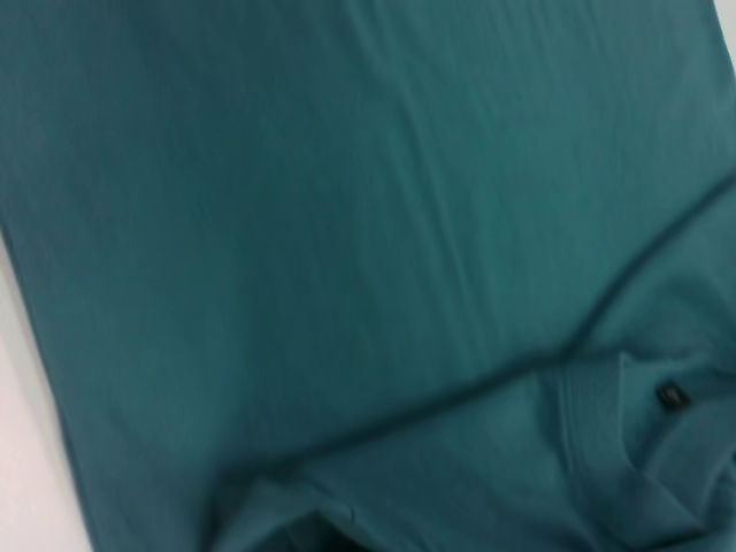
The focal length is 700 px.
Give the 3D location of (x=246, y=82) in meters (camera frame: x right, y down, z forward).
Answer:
(-0.043, -0.076, 0.268)

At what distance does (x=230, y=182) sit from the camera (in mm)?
262

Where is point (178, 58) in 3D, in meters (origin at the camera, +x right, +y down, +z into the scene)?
(-0.065, -0.080, 0.254)

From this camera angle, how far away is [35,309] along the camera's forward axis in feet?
0.71

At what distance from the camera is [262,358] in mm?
265

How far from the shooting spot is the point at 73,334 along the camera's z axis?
0.733 ft

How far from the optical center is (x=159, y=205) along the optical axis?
0.811 feet

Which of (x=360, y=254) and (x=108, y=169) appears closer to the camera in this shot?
(x=108, y=169)

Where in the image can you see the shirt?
(344, 230)

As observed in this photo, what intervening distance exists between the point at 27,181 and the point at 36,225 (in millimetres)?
14

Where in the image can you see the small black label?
(672, 397)

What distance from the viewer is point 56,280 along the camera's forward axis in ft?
0.73

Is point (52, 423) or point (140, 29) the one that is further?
point (140, 29)

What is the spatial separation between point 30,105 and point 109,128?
2.5 centimetres

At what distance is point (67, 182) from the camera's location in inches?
9.03

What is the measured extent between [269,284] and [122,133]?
75 millimetres

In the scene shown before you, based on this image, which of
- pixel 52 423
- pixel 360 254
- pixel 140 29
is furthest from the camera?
pixel 360 254

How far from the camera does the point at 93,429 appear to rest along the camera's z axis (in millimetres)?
223

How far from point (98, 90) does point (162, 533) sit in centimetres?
14.9
